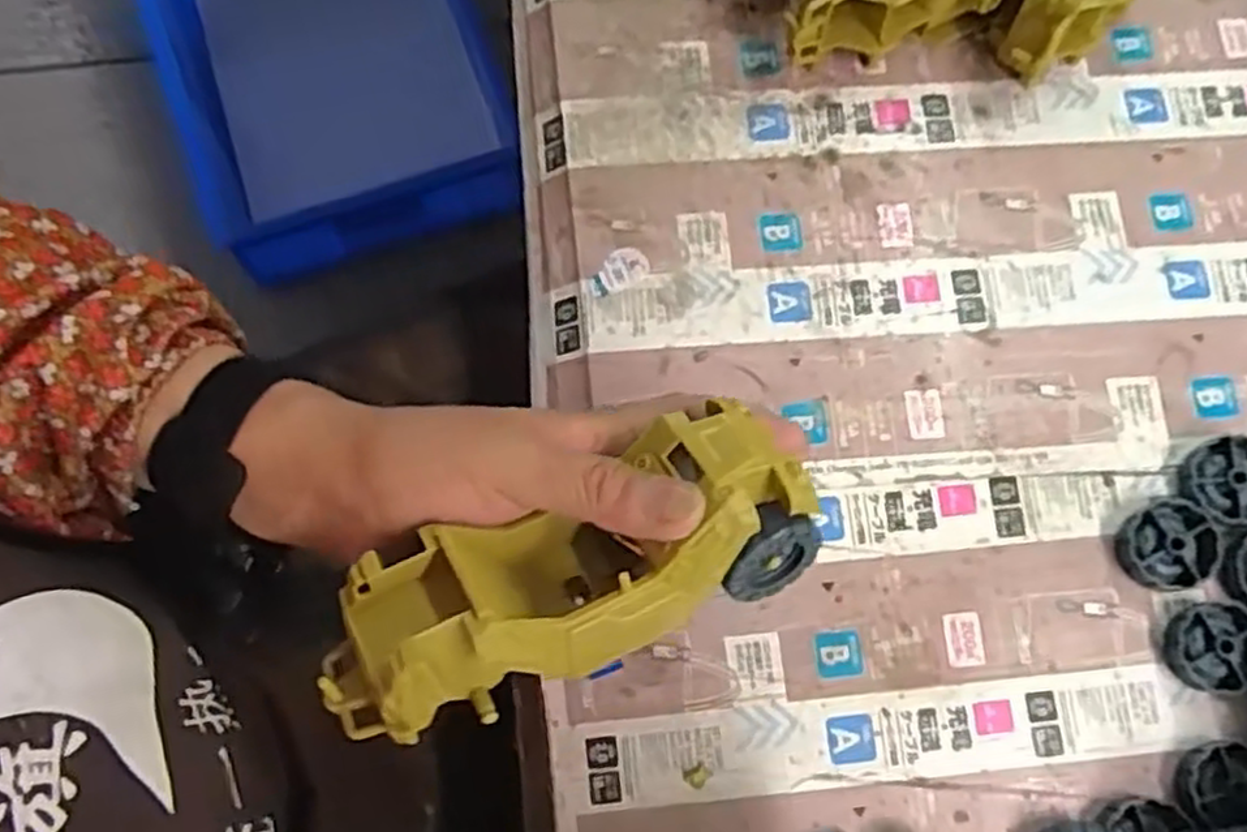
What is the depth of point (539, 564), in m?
0.276
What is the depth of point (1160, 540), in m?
0.385
